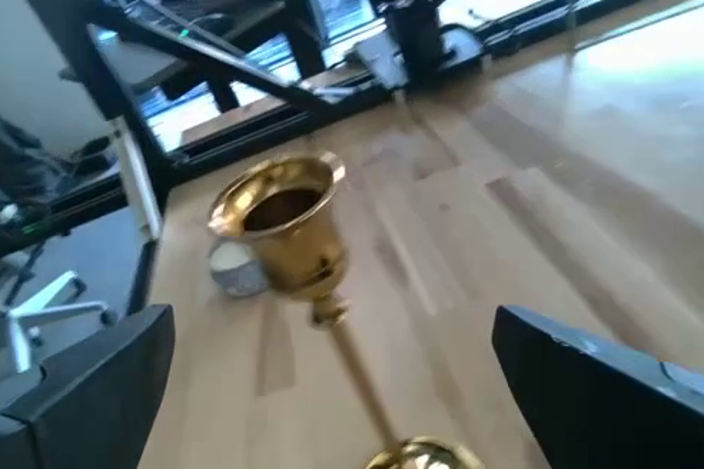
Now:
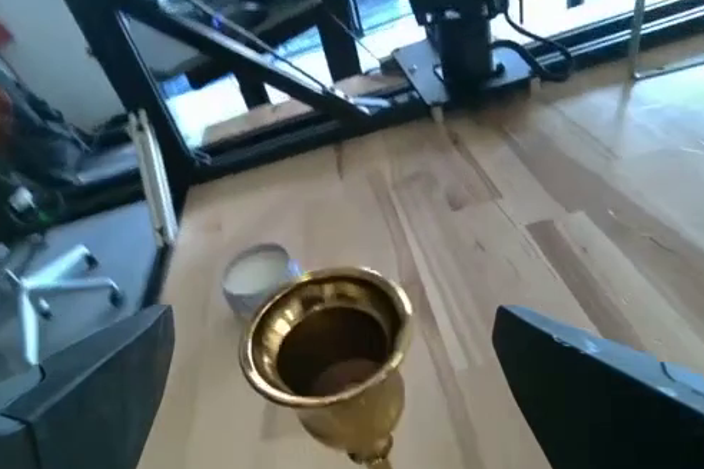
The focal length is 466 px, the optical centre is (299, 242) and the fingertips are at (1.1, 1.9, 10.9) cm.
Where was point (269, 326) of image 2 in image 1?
[236, 198]
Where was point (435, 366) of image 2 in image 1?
[409, 316]
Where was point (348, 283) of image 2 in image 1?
[295, 164]
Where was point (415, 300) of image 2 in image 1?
[387, 262]
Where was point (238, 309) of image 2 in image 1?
[225, 285]
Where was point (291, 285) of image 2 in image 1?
[251, 173]
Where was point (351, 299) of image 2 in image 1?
[298, 178]
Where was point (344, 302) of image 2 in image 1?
[294, 184]
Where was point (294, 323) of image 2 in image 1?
[257, 200]
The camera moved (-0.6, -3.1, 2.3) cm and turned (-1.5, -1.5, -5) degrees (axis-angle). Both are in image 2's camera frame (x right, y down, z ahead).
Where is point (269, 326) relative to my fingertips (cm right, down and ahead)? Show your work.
Same point in image 1: (236, 198)
Lens distortion: small
Without the rotation = (236, 198) rotated by (1.5, 1.5, 5) degrees = (253, 181)
Shift in y = 181 − 326 = -145 px
Pixels from centre = 181 − 242 = -61 px
Depth = (focal length × move down − pixels from centre × move ahead) / shift = (466 × (-3.1) − (-61) × 2.3) / (-145) = (-1444.6 − (-140.3)) / (-145) = -1304.3 / (-145) = 9.0 cm
Right of the camera = (x − centre x) × depth / focal length = (269 − 299) × 9.0 / 466 = -0.6 cm
Down from the camera = (y − centre y) × depth / focal length = (326 − 242) × 9.0 / 466 = 1.6 cm
Offset = (right, down, depth) − fingertips = (-0.6, 1.6, 9.0) − (1.1, 1.9, 10.9) = (-1.7, -0.3, -1.9) cm
If I closed now, would that point be between the fingertips? yes
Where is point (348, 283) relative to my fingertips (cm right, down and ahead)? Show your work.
Same point in image 1: (295, 164)
Lens distortion: small
Without the rotation = (295, 164) rotated by (1.5, 1.5, 5) degrees = (315, 152)
Shift in y = 152 − 283 = -131 px
Pixels from centre = 152 − 242 = -90 px
Depth = (focal length × move down − pixels from centre × move ahead) / shift = (466 × (-3.1) − (-90) × 2.3) / (-131) = (-1444.6 − (-207)) / (-131) = -1237.6 / (-131) = 9.4 cm
Right of the camera = (x − centre x) × depth / focal length = (348 − 299) × 9.4 / 466 = 1.0 cm
Down from the camera = (y − centre y) × depth / focal length = (283 − 242) × 9.4 / 466 = 0.8 cm
Offset = (right, down, depth) − fingertips = (1.0, 0.8, 9.4) − (1.1, 1.9, 10.9) = (-0.1, -1.1, -1.5) cm
If I closed now, would that point be between the fingertips? maybe
